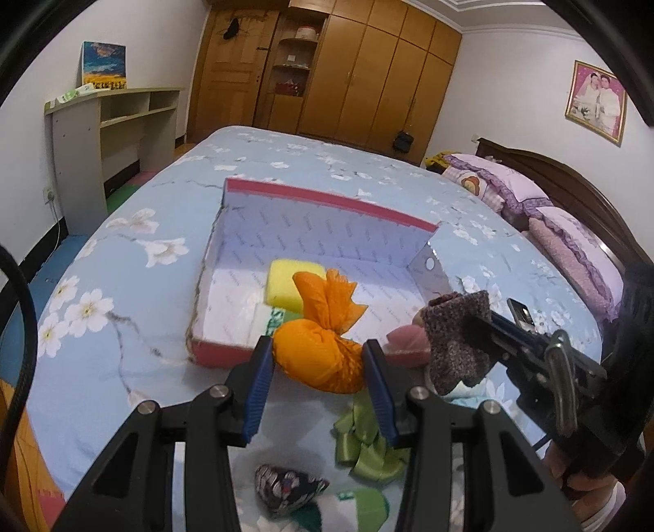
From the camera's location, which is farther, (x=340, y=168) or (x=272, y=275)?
(x=340, y=168)

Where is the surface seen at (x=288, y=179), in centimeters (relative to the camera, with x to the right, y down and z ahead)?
(-6.7, -23.8, 56.0)

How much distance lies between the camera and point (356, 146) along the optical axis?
2.610 meters

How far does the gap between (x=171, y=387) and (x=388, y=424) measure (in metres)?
0.176

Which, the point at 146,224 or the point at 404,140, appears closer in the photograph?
the point at 146,224

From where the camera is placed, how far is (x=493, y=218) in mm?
915

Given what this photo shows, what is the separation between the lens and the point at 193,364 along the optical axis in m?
0.189

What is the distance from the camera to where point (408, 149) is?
2.600m

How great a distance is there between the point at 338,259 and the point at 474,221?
0.765 meters

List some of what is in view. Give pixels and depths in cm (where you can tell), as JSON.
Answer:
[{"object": "green-and-white rolled cloth", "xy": [270, 321], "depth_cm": 20.6}, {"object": "dark patterned fabric pouch", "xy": [286, 487], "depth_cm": 11.4}, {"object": "red-rimmed cardboard box", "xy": [327, 201], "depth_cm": 27.4}, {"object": "yellow sponge block", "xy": [286, 282]}]

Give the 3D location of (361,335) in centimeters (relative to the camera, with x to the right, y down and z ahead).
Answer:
(4.7, 5.9, 26.0)

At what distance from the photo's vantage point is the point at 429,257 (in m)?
0.326

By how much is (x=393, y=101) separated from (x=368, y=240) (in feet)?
9.543

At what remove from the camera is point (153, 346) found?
0.600 ft

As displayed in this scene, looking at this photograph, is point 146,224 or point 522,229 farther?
point 522,229

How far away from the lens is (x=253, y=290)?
262 mm

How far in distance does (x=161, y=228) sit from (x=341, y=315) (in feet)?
0.959

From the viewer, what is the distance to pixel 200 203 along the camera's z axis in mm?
374
